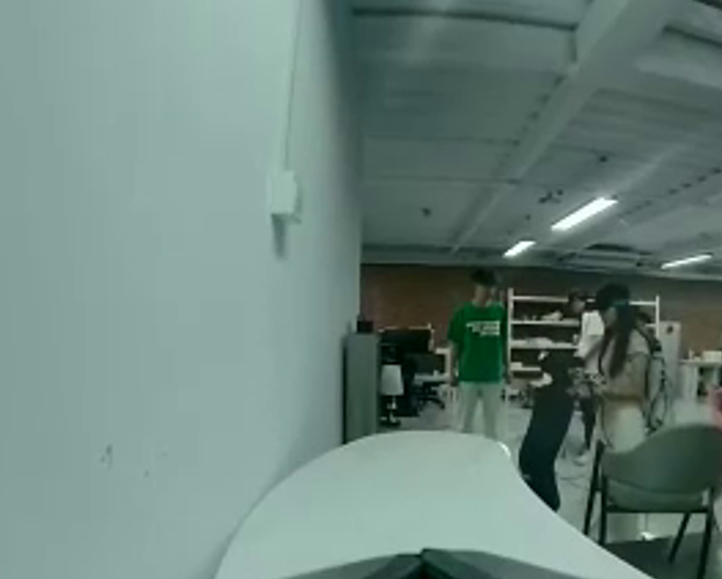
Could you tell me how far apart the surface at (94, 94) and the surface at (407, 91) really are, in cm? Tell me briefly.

Around 260 cm, point to point.

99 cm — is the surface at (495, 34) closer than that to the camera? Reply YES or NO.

NO.

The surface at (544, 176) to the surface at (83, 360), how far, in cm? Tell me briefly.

Close to 421 cm.

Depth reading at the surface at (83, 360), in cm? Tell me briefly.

Maybe 31 cm.

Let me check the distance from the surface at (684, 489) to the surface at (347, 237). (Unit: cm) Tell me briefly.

About 179 cm, straight-line.

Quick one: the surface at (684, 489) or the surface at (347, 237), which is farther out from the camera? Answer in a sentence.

The farther one is the surface at (347, 237).

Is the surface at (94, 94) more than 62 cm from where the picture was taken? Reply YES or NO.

NO.

